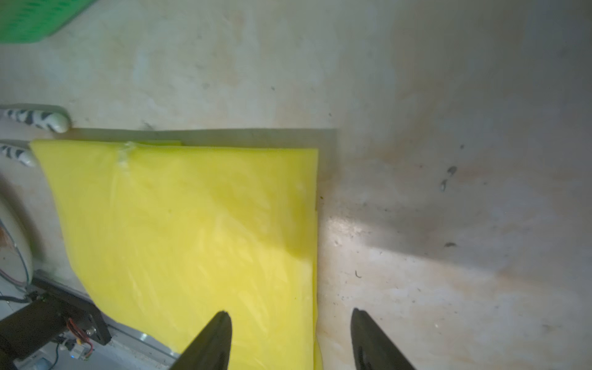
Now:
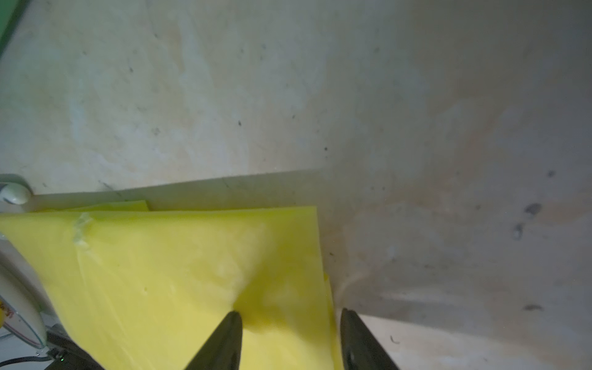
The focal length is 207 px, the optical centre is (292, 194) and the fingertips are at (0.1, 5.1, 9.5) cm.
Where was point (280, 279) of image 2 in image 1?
[282, 204]
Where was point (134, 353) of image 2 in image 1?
[138, 279]
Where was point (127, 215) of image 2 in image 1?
[166, 147]
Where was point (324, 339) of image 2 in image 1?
[309, 257]
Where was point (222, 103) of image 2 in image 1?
[263, 71]
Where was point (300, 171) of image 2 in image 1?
[309, 129]
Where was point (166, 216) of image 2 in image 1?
[203, 149]
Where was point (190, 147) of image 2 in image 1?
[230, 101]
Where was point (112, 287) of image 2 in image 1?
[136, 210]
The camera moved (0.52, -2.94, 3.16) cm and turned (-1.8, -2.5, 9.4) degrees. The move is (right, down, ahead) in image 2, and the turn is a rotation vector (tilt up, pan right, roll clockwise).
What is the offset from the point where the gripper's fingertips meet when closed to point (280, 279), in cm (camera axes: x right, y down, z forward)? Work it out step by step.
Match in image 1: (282, 204)
Lens distortion: small
With the camera's turn undone = (282, 204) rotated by (1.8, 2.5, -9.4) degrees = (292, 198)
Disparity in y = 198 - 279 = -81 px
Pixels from centre = 198 - 194 = 4 px
Depth = (focal length * move down - pixels from centre * move ahead) / disparity = (207 * (-2.94) - 4 * 3.16) / (-81) = (-608.58 - 12.64) / (-81) = -621.22 / (-81) = 7.7 cm
Right of the camera ~ -0.4 cm
Down from the camera ~ 2.9 cm
Offset = (right, down, depth) - fingertips = (-0.4, 2.9, 7.7) - (0.1, 5.1, 9.5) = (-0.5, -2.2, -1.8) cm
Is that point where the fingertips would close? no
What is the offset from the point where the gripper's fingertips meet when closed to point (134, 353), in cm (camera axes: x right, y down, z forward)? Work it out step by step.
Match in image 1: (138, 279)
Lens distortion: small
With the camera's turn undone = (138, 279) rotated by (1.8, 2.5, -9.4) degrees = (168, 291)
Disparity in y = 291 - 353 = -62 px
Pixels from centre = 291 - 194 = 97 px
Depth = (focal length * move down - pixels from centre * move ahead) / disparity = (207 * (-2.94) - 97 * 3.16) / (-62) = (-608.58 - 306.52) / (-62) = -915.1 / (-62) = 14.8 cm
Right of the camera ~ -11.3 cm
Down from the camera ~ 10.6 cm
Offset = (right, down, depth) - fingertips = (-11.3, 10.6, 14.8) - (0.1, 5.1, 9.5) = (-11.4, 5.5, 5.3) cm
Is that point where the fingertips would close? no
